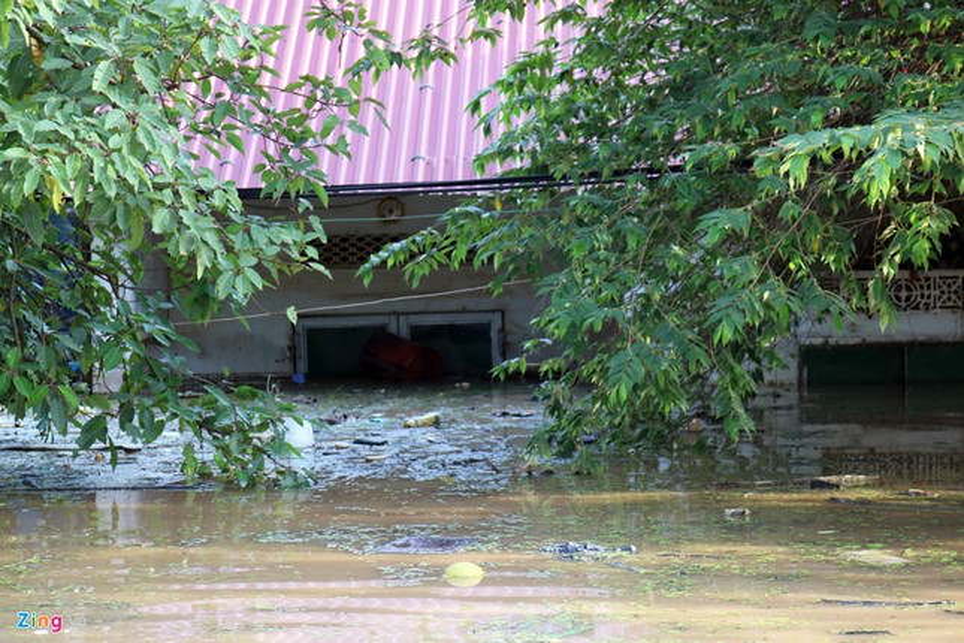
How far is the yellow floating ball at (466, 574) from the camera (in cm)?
936.5
